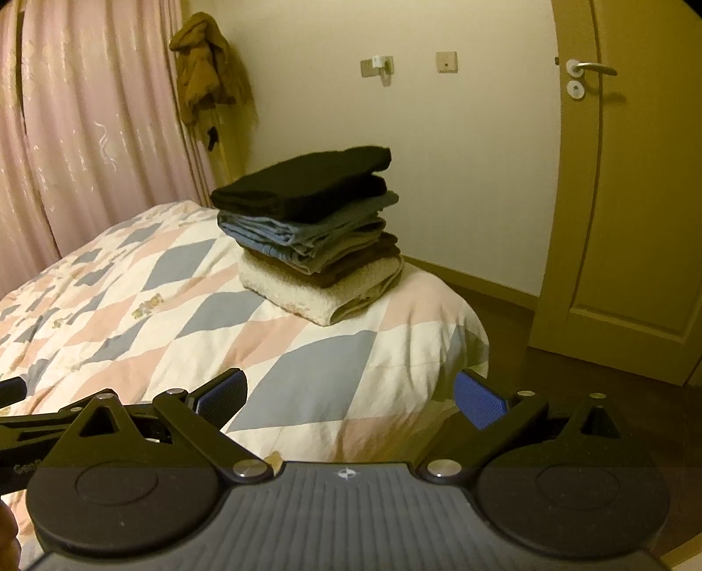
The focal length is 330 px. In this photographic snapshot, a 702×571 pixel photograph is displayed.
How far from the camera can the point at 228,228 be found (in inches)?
21.48

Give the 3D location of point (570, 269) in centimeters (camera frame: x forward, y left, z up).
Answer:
(90.7, -72.9, 10.2)

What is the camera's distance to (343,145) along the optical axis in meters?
1.58

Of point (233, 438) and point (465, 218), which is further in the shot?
point (465, 218)

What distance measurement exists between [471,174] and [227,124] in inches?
64.33

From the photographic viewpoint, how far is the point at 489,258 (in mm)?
1398

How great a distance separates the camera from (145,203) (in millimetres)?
1729

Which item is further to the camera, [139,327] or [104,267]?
[104,267]

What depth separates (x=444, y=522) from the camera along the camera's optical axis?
0.04 m

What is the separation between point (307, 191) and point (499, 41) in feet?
3.62

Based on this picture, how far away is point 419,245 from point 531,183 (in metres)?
0.67

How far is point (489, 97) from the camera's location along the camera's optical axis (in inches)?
39.39

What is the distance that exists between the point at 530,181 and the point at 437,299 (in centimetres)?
93.4

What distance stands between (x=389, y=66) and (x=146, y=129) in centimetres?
151.0

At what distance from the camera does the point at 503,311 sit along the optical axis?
1.35 metres

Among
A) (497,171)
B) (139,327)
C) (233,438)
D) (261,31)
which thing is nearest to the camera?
(233,438)

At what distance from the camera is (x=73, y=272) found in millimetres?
896

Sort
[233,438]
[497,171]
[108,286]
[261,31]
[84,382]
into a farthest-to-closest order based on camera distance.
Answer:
[261,31], [497,171], [108,286], [84,382], [233,438]

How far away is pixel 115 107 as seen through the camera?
1.34 m

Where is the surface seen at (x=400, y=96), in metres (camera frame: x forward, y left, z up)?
(1.228, -0.226, 0.889)

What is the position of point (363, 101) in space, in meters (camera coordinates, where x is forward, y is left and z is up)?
(1.357, -0.068, 0.939)

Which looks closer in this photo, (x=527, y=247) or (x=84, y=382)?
(x=84, y=382)

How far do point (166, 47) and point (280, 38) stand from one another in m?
0.77
